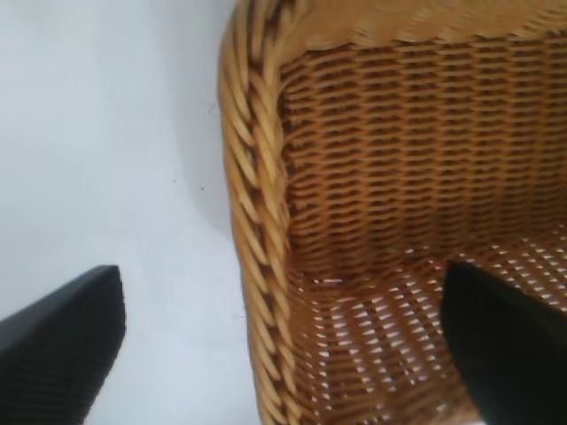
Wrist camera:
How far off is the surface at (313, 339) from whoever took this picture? About 214 mm
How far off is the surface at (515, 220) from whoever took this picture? About 266 mm
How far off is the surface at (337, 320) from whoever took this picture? About 228 mm
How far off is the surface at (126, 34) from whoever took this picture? About 193 mm
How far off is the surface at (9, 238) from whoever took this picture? About 204 mm
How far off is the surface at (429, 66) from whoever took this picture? About 212 mm
